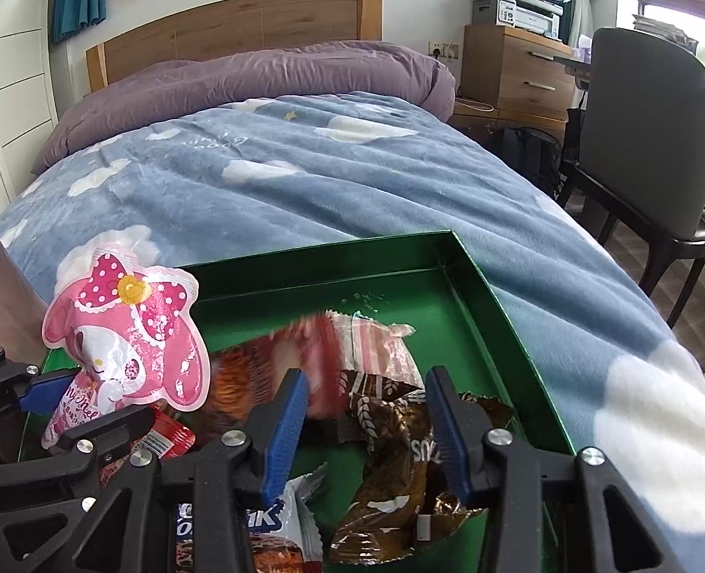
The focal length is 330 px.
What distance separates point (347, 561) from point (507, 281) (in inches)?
7.91

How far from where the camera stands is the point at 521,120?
4.012ft

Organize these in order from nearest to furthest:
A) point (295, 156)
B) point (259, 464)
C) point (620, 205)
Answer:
point (259, 464)
point (295, 156)
point (620, 205)

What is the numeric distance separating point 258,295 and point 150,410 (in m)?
0.116

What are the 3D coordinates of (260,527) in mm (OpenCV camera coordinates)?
(-32, 81, 85)

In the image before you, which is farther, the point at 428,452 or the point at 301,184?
the point at 301,184

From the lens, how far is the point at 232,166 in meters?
0.395

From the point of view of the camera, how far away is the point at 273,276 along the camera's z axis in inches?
8.57

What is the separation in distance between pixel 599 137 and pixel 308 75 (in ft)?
2.750

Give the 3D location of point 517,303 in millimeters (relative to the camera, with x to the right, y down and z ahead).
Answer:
(112, 11, 202)

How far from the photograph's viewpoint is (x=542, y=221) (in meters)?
0.284

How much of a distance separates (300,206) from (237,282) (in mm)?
117

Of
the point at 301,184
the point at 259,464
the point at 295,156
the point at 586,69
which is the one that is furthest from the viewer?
the point at 586,69

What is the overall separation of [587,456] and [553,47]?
1701mm

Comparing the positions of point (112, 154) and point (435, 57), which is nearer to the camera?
point (112, 154)

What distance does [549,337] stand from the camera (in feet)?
0.580

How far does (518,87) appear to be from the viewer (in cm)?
112.7

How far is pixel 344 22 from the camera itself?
3.764ft

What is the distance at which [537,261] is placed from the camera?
0.222 metres

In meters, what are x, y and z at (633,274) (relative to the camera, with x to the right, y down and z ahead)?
(1.154, -0.058, 0.970)

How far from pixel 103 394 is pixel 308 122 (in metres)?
0.603

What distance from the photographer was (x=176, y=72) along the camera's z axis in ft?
3.087

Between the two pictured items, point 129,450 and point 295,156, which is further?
point 295,156
